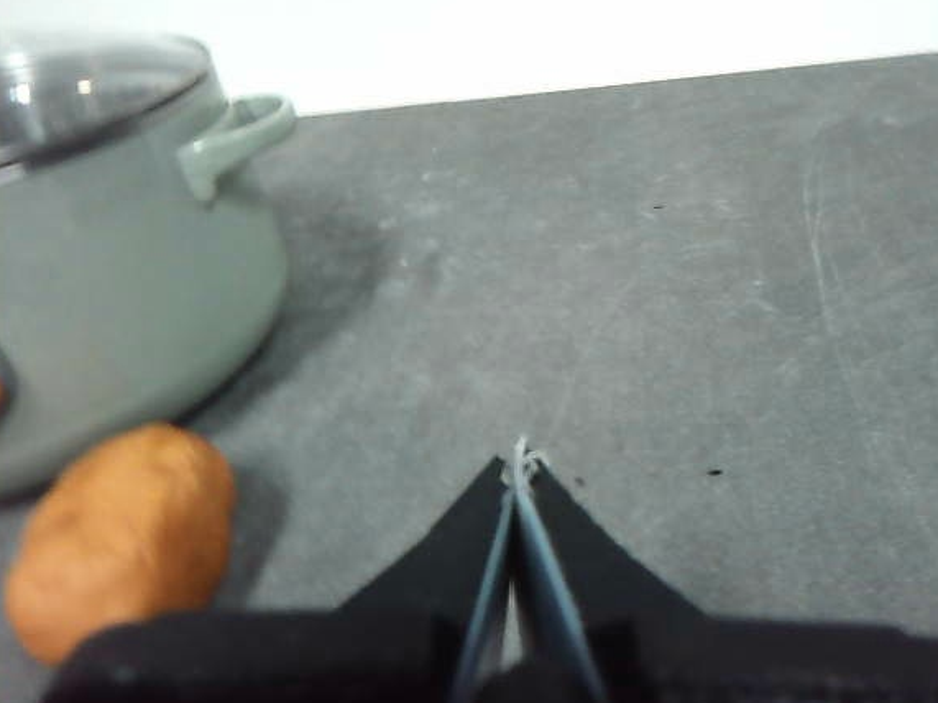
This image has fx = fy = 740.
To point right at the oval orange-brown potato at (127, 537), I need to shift 12.4 cm left and 7.3 cm down.
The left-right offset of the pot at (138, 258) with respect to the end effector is 15.2 cm left.
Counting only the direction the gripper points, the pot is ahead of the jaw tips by 18.1 cm.
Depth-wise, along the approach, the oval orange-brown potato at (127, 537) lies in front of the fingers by 9.0 cm.
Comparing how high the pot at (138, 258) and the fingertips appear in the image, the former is higher.
